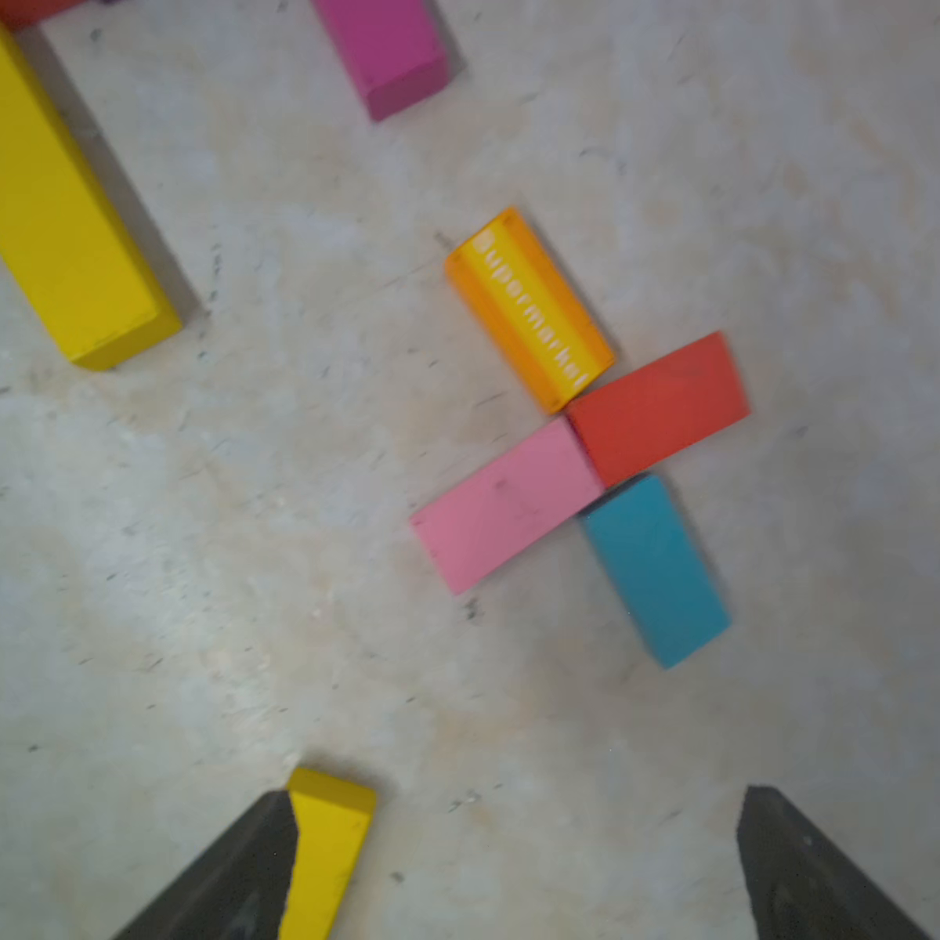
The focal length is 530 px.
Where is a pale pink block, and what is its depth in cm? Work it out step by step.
Position in the image: (506, 506)
Edges: (431, 558), (585, 454)
Apparent size = sqrt((585 - 431)^2 + (558 - 454)^2) = 186 px
True size: about 5.9 cm
Depth = focal length * true size / apparent size = 530 * 5.9 / 186 = 16.8 cm
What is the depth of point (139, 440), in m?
0.166
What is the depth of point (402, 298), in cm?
17.6
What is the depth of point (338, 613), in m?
0.178
